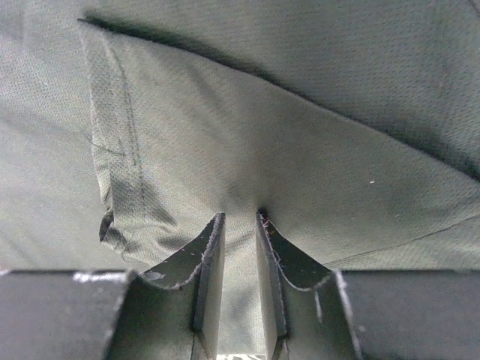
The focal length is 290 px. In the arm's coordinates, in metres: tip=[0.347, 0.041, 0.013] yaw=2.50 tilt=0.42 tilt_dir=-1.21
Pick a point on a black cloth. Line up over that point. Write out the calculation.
Black cloth: at (284, 127)
Where the gripper would land: (242, 216)
Error right in the image: about 0.018 m
Error up in the image: about 0.053 m
Image right, in the arm's axes = (cos(yaw), sin(yaw)) = (cos(2.50), sin(2.50)) = (-0.801, 0.598)
Image up, in the arm's axes = (-sin(yaw), cos(yaw)) = (-0.598, -0.801)
Move = error right * image right + error up * image up = 0.018 * (-0.801, 0.598) + 0.053 * (-0.598, -0.801) = (-0.046, -0.032) m
Target = tip + move = (0.347, 0.041) + (-0.046, -0.032) = (0.301, 0.009) m
Length of the move = sqrt((-0.046)^2 + (-0.032)^2) = 0.056 m
Lined up before the move (within 0.02 m)? 0.056 >= 0.02, so no
